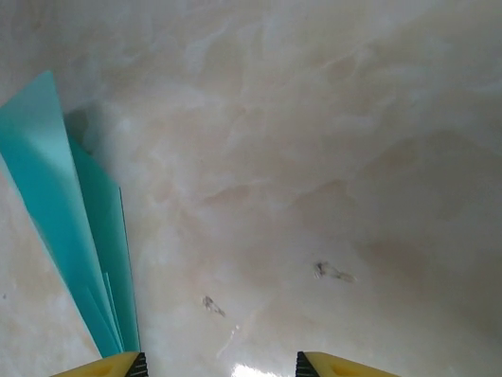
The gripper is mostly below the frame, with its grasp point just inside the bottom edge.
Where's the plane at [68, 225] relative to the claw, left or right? left
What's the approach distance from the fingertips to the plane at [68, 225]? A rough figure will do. 4 inches
